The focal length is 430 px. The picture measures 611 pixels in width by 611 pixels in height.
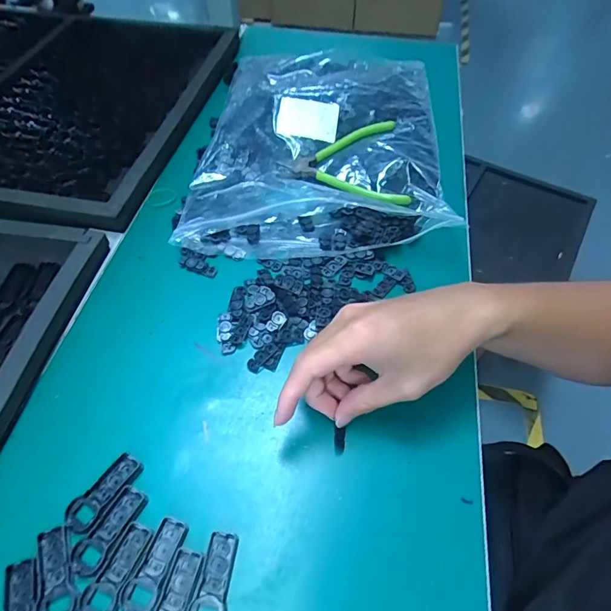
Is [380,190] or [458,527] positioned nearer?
[458,527]

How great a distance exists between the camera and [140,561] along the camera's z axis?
0.898 ft

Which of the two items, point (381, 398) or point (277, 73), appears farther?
point (277, 73)

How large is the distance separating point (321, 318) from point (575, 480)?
11.74 inches

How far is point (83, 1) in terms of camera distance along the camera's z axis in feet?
5.658

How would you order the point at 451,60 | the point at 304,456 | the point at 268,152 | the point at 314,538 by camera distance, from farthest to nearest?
the point at 451,60
the point at 268,152
the point at 304,456
the point at 314,538

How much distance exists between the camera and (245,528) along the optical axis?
290mm

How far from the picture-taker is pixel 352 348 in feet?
0.898

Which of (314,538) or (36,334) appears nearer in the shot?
(314,538)

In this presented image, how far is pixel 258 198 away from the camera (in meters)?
0.431

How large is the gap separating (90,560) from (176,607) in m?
0.064

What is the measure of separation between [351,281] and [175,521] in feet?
0.801

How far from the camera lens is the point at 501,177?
104.5 centimetres

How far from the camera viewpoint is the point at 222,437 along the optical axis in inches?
12.77

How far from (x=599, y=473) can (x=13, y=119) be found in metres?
0.766

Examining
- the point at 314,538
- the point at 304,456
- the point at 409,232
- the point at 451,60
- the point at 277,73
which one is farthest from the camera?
the point at 451,60

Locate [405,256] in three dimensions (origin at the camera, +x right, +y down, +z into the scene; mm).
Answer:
(102, -50, 440)

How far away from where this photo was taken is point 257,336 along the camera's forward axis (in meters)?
0.371

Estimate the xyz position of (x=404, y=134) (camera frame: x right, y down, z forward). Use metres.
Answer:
(0.114, -0.197, 0.497)

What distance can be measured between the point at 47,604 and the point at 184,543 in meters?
0.083

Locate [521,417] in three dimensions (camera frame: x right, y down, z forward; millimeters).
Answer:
(536, 277, 1069)

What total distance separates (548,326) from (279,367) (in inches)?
8.19

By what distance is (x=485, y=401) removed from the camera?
1091 millimetres
